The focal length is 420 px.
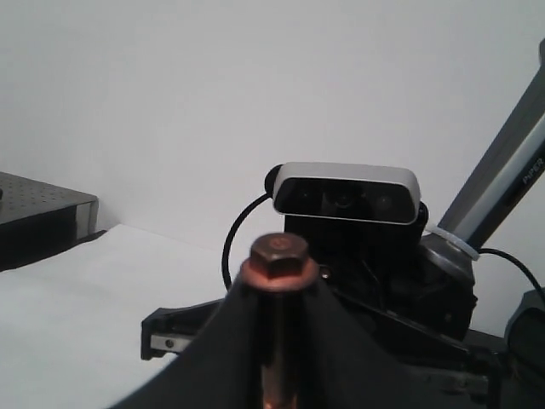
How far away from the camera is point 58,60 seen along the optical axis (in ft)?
2.808

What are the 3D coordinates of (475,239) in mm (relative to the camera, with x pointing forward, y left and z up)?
(349, -167, -44)

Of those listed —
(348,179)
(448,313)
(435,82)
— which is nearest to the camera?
(348,179)

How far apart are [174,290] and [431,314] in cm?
41.8

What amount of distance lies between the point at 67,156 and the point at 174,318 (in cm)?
80.5

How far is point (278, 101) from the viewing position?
76.9 cm

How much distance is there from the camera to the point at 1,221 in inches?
25.70

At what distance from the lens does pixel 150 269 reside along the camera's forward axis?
27.56 inches

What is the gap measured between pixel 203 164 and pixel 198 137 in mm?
54

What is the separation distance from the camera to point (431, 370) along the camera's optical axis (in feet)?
0.600

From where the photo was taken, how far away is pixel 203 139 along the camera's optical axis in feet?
2.667

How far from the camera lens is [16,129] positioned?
0.910 m

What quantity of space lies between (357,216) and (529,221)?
61.9 cm

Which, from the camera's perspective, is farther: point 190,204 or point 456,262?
point 190,204

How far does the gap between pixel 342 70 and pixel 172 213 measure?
43.2 centimetres

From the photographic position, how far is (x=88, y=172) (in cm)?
88.6

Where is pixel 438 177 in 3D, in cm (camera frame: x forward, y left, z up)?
(72.7, -28.6, 1.5)

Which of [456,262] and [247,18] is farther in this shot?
[247,18]

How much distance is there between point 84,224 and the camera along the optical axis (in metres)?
0.846

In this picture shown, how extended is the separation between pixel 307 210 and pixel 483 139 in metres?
0.599

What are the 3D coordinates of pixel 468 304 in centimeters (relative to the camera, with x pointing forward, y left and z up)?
(33.7, -15.5, -9.4)

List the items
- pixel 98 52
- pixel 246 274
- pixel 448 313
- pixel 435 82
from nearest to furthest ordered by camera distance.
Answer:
pixel 246 274 < pixel 448 313 < pixel 435 82 < pixel 98 52
